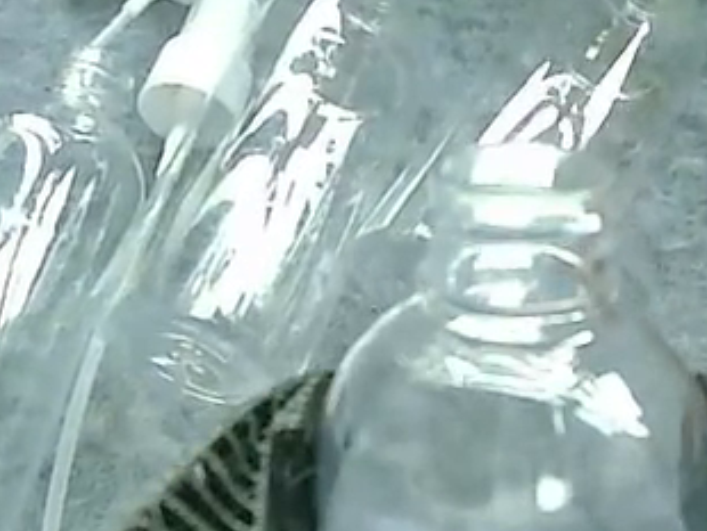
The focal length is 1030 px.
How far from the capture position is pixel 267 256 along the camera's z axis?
230 millimetres

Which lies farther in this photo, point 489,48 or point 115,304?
point 489,48

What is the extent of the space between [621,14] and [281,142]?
9.2 cm

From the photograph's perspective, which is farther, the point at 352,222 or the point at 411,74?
the point at 411,74

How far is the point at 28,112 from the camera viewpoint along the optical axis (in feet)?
0.859

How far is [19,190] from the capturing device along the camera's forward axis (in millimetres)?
249

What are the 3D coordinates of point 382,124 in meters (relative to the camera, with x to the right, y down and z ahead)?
(0.007, -0.034, 0.245)

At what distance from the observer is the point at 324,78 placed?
0.255 metres

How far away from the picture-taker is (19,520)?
0.679ft

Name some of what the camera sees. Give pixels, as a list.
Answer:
- clear bottle (502, 525)

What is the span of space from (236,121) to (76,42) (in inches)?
2.10

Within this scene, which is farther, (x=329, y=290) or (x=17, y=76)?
(x=17, y=76)

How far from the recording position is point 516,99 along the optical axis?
0.243 meters

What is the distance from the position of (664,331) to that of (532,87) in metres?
0.071

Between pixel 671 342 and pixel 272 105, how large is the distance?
0.111 metres

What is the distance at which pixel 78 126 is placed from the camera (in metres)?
0.257

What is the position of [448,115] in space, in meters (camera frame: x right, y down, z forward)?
(0.022, -0.036, 0.243)

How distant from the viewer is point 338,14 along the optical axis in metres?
0.266
